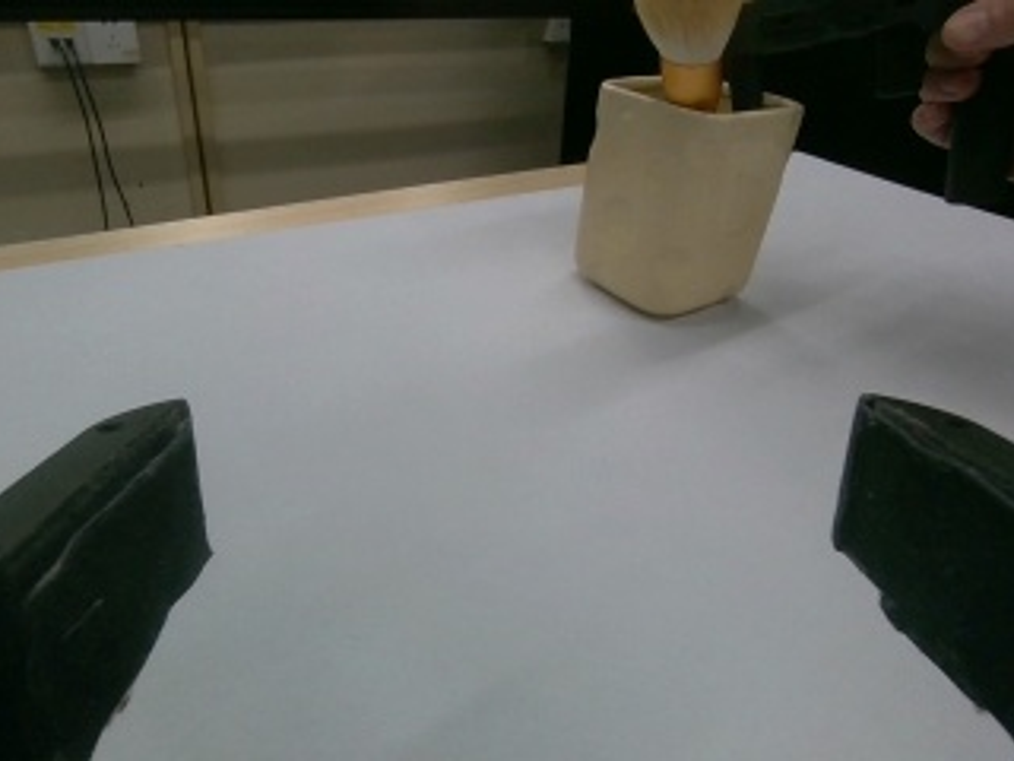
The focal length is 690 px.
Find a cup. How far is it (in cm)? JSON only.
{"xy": [682, 198], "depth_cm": 33.0}
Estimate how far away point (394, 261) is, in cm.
41.5
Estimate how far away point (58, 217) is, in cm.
134.3
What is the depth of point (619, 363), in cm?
33.6
